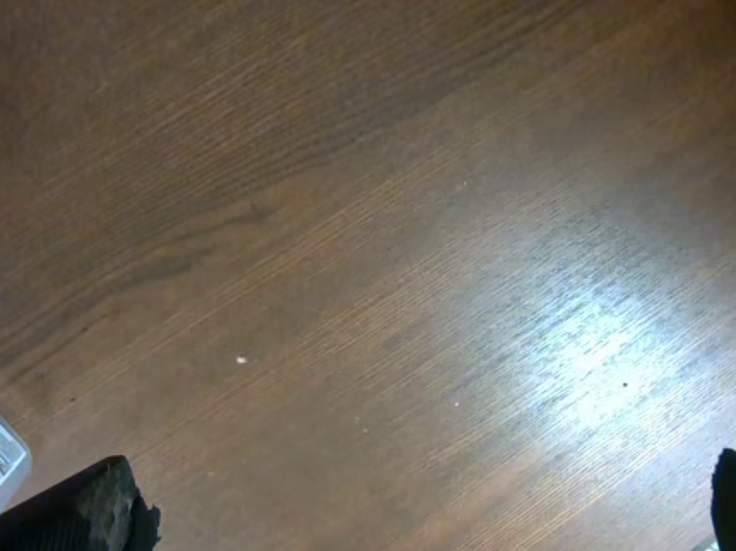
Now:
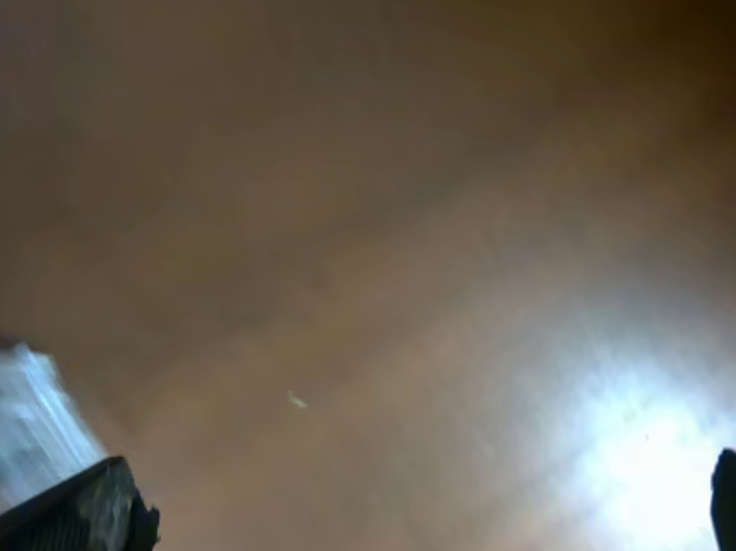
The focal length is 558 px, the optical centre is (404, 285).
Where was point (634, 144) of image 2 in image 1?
[638, 49]
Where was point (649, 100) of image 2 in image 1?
out of view
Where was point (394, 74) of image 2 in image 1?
out of view
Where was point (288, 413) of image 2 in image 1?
[227, 370]
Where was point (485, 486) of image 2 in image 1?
[450, 439]
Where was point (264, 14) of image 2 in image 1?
out of view
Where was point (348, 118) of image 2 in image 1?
[287, 6]
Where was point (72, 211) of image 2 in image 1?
out of view
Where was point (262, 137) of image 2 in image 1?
[174, 30]
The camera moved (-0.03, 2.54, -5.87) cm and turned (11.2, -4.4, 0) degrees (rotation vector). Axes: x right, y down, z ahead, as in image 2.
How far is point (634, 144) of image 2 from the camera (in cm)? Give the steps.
Match in image 1: (638, 49)
Lens distortion: small
Corrected for the turn = (638, 49) rotated by (-11.2, 4.4, 0) degrees = (674, 163)
Disparity in x = 674 − 634 = 40 px
Pixels from centre = 674 − 404 = 270 px
Depth = (focal length × move right − pixels from centre × move ahead) / disparity = (558 × (-0.03) − 270 × (-5.87)) / 40 = (-16.74 − (-1584.9)) / 40 = 1568.16 / 40 = 39.2 cm
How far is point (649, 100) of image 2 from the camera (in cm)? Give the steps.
Match in image 1: out of view, so can't triangulate
Estimated depth ≈ 39.1 cm
